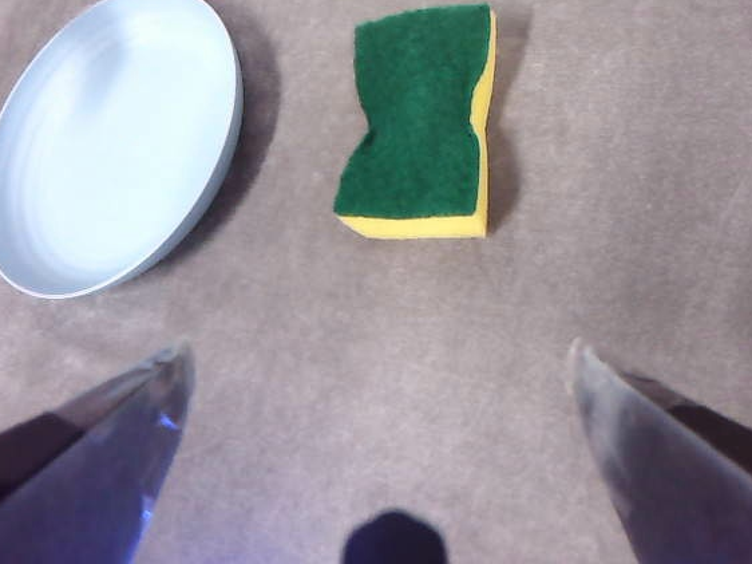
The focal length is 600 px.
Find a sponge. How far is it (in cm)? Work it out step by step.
Location: (415, 178)
Endpoints: (409, 238), (420, 10)
Span in the image = sqrt((420 - 409)^2 + (238 - 10)^2) = 228 px
Actual span: about 10.5 cm
Depth = focal length * actual span / span in the image = 600 * 10.5 / 228 = 27.6 cm
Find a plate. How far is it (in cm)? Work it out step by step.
Location: (111, 145)
Endpoints: (16, 287), (206, 3)
Span in the image = sqrt((206 - 16)^2 + (287 - 3)^2) = 342 px
Actual span: about 19.6 cm
Depth = focal length * actual span / span in the image = 600 * 19.6 / 342 = 34.4 cm
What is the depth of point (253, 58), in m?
0.365
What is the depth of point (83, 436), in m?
0.071
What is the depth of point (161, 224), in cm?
34.6
